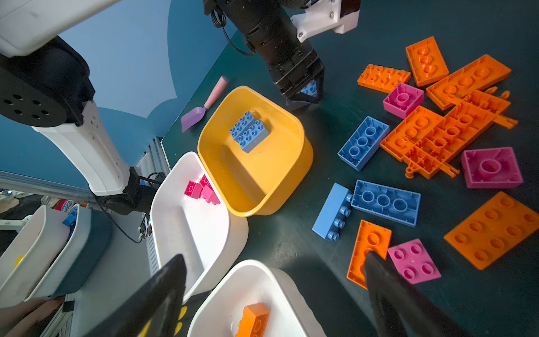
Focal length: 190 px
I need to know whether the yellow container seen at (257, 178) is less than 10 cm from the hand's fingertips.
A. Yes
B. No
B.
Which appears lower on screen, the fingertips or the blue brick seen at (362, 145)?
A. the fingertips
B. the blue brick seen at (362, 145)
A.
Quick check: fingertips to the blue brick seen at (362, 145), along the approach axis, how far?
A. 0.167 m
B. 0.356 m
A.
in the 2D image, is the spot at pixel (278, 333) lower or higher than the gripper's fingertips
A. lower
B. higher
A.
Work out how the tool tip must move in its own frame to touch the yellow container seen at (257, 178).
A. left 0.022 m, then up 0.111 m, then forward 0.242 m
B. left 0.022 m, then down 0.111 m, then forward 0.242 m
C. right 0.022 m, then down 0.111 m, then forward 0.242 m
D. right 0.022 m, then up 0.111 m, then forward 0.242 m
B.
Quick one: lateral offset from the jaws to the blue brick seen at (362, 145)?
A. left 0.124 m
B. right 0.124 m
B.
